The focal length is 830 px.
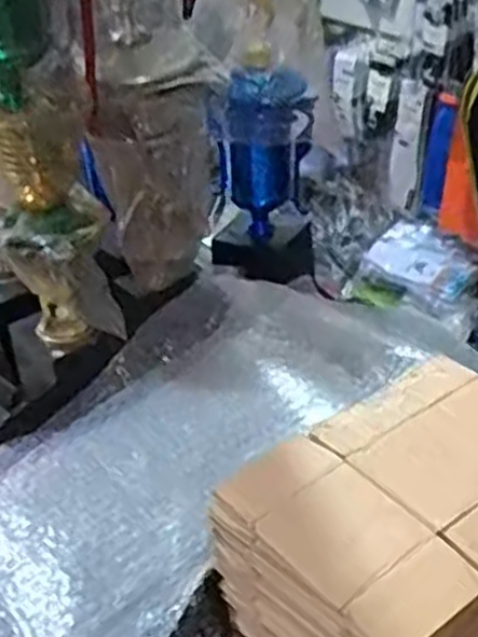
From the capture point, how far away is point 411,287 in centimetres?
243.6

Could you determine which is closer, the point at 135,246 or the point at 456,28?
the point at 135,246

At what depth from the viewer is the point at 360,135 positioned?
2.609 m

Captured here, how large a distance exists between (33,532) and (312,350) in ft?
0.924

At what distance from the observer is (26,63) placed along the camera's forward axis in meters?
0.622

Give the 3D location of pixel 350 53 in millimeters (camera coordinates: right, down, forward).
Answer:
(331, -775, 2505)

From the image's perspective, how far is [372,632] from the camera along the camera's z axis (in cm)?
41.6

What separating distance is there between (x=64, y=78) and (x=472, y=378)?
1.199 ft

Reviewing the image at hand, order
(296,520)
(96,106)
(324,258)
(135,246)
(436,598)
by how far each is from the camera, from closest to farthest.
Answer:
(436,598)
(296,520)
(96,106)
(135,246)
(324,258)

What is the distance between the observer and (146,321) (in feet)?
2.398

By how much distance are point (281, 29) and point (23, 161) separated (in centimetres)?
27.6

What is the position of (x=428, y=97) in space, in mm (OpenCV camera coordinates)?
(534, -614, 2353)

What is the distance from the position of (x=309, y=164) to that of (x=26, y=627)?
7.353 feet

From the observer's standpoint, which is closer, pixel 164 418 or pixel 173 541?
pixel 173 541

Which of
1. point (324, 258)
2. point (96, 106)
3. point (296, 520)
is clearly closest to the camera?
point (296, 520)

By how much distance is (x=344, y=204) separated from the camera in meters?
2.746

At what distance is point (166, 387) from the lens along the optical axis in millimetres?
712

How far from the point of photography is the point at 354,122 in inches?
101.71

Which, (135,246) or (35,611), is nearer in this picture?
(35,611)

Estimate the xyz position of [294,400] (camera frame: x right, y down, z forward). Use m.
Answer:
(0.046, 0.068, 0.676)

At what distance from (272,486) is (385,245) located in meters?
2.211

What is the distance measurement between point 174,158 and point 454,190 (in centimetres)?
174.6

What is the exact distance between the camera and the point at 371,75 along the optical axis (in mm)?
2519
